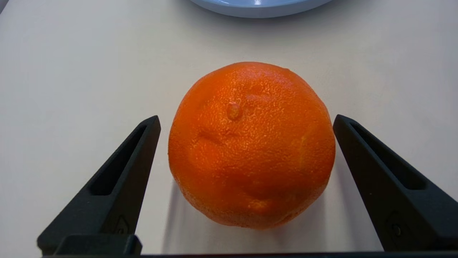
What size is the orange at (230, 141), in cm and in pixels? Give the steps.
Real size ≈ 6.5 cm
Edge pixels: (169, 134), (334, 155)
Size in pixels = √((334 − 169)² + (155 − 134)²) = 166 px
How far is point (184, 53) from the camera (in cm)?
19.0
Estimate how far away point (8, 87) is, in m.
0.207
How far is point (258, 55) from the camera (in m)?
0.178
